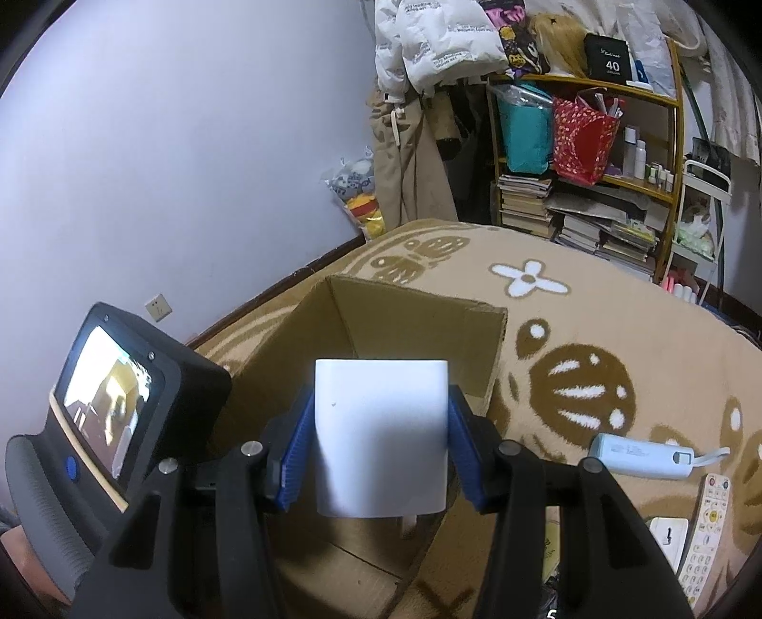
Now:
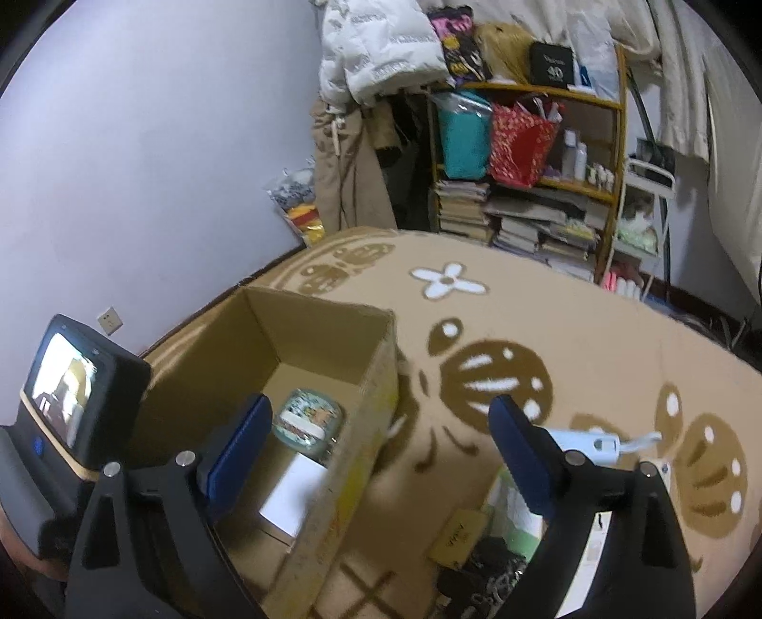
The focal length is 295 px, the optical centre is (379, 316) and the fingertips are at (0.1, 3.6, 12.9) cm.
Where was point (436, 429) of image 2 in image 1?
[526, 437]
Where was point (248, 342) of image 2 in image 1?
[328, 334]
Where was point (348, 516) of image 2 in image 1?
[435, 531]
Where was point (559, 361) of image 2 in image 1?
[640, 370]
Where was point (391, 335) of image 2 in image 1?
[504, 334]
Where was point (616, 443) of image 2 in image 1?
[691, 456]
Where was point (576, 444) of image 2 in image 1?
[651, 455]
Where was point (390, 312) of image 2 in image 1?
[503, 309]
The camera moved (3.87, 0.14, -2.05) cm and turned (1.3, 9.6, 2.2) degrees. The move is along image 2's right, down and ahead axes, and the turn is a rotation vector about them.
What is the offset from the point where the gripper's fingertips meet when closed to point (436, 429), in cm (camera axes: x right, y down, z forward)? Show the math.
Match in image 1: (526, 437)
Lens distortion: too large to triangulate
Depth ~ 24.3 cm
Right of the camera ~ 5.0 cm
Down from the camera ~ 9.9 cm
Offset = (right, down, depth) - fingertips = (5.0, 9.9, 24.3) - (0.1, 3.6, 12.9) = (4.9, 6.3, 11.4) cm
Would closing now pinch that exact spot? no
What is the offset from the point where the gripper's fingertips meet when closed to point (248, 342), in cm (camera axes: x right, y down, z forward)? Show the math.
Match in image 1: (328, 334)
Lens distortion: too large to triangulate
Depth ~ 25.5 cm
Right of the camera ~ -12.2 cm
Down from the camera ~ 2.4 cm
Offset = (right, down, depth) - fingertips = (-12.2, 2.4, 25.5) - (0.1, 3.6, 12.9) = (-12.3, -1.2, 12.6) cm
Would closing now pinch that exact spot? no
